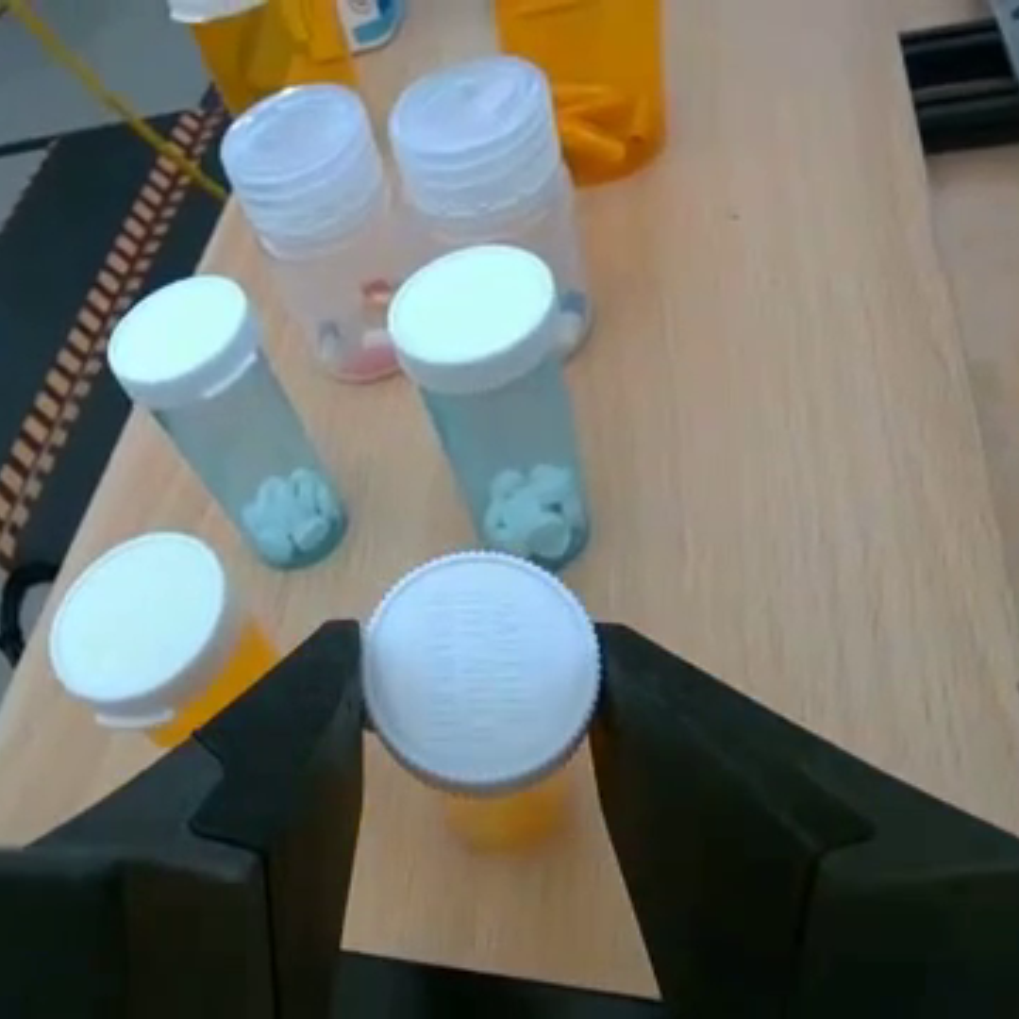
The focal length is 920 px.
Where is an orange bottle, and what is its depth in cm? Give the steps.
Pixel: (298, 58)
Edges: (202, 56), (349, 56)
Size in pixels = 349 − 202 = 147 px
Physical size ≈ 4.1 cm
Depth = focal length × physical size ÷ size in pixels = 920 × 4.1 ÷ 147 = 25.7 cm
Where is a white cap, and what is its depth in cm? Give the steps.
Pixel: (479, 635)
Edges: (481, 553), (481, 793)
Size in pixels = 793 − 553 = 240 px
Physical size ≈ 2.6 cm
Depth = focal length × physical size ÷ size in pixels = 920 × 2.6 ÷ 240 = 10.0 cm
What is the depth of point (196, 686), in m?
0.118
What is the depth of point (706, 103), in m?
0.250
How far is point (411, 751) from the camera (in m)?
0.096
